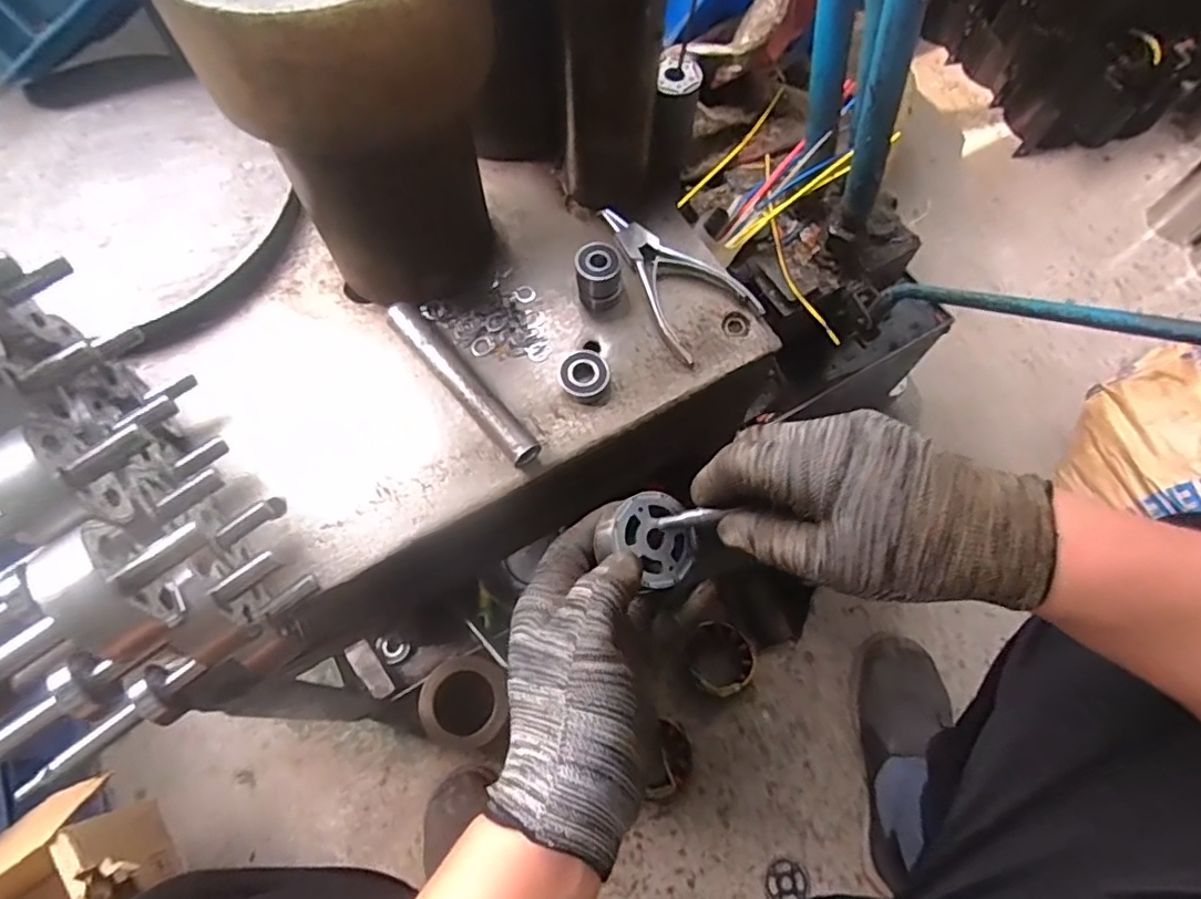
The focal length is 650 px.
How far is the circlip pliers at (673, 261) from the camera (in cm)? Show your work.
Opposite edges: (598, 212), (762, 317)
Actual size across the line of sight ≈ 13.9 cm
Size in pixels = √((762 − 598)² + (317 − 212)²) = 195 px
Depth = focal length × actual size / size in pixels = 650 × 13.9 / 195 = 46.3 cm
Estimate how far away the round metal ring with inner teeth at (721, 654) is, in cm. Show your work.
Opposite edges: (721, 621), (721, 698)
Actual size across the line of sight ≈ 9.1 cm
Size in pixels = 698 − 621 = 77 px
Depth = focal length × actual size / size in pixels = 650 × 9.1 / 77 = 76.8 cm
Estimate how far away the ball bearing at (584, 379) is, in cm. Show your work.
Opposite edges: (584, 348), (584, 404)
Actual size across the line of sight ≈ 3.7 cm
Size in pixels = 404 − 348 = 56 px
Depth = focal length × actual size / size in pixels = 650 × 3.7 / 56 = 42.9 cm
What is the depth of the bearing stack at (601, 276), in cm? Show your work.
Opposite edges: (598, 241), (598, 311)
Actual size across the line of sight ≈ 4.8 cm
Size in pixels = 311 − 241 = 70 px
Depth = focal length × actual size / size in pixels = 650 × 4.8 / 70 = 44.6 cm
